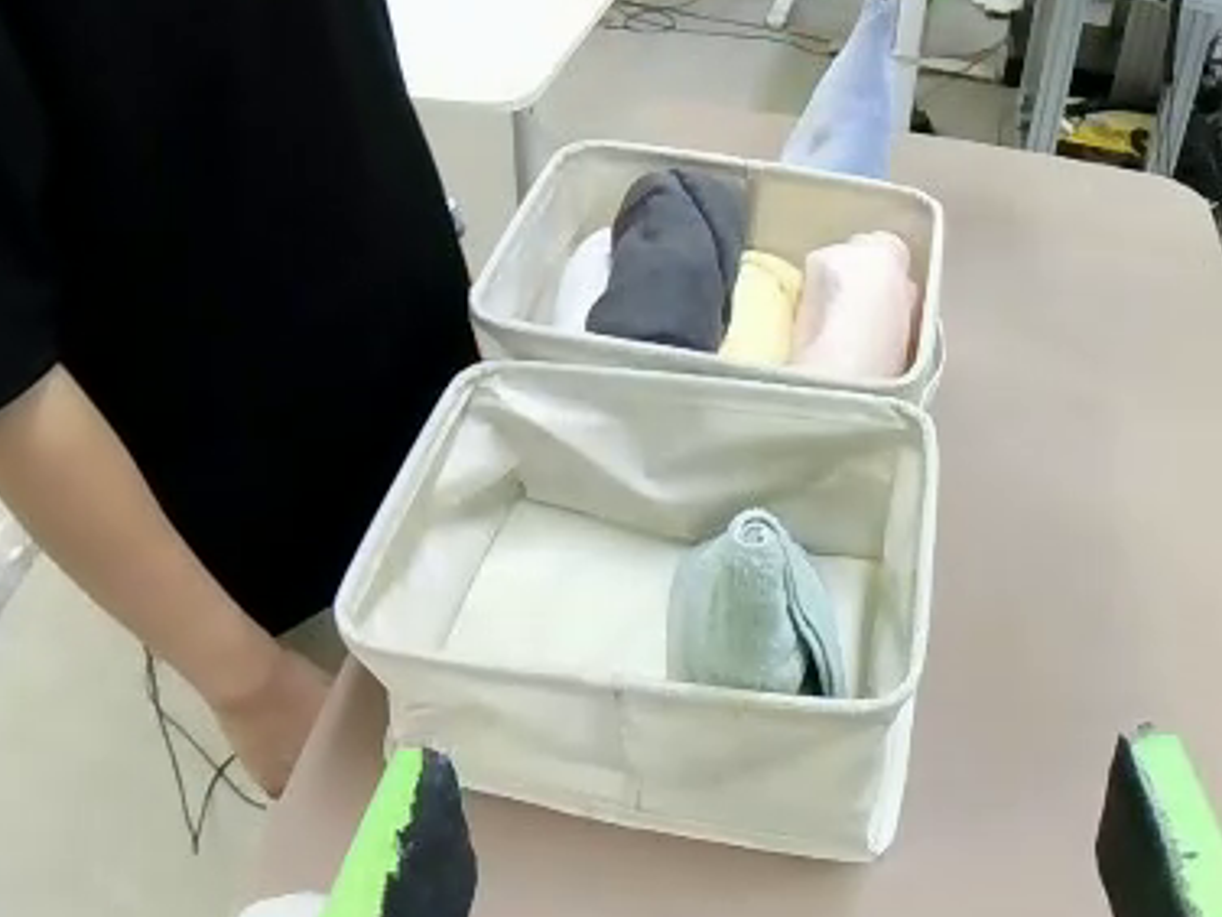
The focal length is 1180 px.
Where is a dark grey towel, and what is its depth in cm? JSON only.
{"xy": [677, 229], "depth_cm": 76.4}
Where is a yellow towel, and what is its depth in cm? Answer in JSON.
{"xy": [771, 284], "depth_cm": 83.1}
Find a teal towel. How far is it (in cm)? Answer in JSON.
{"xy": [749, 616], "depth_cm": 51.7}
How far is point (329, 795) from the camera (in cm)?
59.3
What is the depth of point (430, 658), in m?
0.526
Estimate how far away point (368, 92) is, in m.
0.658
